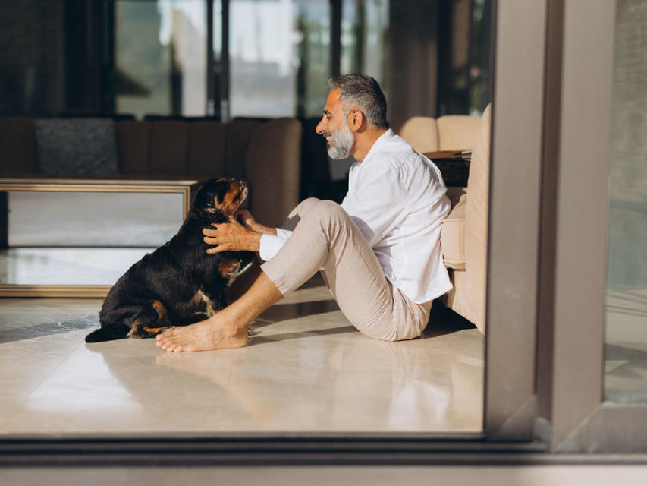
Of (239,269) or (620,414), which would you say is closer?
(620,414)

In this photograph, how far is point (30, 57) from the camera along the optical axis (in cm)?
951

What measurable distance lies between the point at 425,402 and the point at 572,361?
0.53m

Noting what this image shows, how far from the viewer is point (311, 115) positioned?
34.3ft

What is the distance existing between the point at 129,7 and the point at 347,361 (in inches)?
338

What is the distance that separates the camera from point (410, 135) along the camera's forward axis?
4.33 meters

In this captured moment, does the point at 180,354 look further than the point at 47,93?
No

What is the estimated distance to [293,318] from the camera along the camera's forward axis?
11.6 ft

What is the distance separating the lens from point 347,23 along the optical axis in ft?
34.0

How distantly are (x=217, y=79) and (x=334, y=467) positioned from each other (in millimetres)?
8803

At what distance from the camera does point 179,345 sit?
2801mm

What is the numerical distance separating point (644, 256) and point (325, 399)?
0.97m

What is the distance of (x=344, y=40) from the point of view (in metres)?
10.3

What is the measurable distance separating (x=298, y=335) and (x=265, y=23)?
25.9 ft

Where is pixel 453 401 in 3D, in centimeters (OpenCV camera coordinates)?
(39, 47, 229)

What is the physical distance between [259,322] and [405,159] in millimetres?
1073

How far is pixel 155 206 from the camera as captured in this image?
377cm

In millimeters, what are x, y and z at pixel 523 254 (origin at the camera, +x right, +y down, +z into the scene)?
(508, 28, 1938)

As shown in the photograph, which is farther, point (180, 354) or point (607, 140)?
point (180, 354)

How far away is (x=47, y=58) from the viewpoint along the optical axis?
9.62 m

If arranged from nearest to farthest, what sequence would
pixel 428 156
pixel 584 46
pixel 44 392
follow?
1. pixel 584 46
2. pixel 44 392
3. pixel 428 156

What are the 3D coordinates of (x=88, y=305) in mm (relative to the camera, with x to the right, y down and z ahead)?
(-1158, 308, 3737)

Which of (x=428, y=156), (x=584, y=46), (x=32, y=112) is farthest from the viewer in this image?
(x=32, y=112)
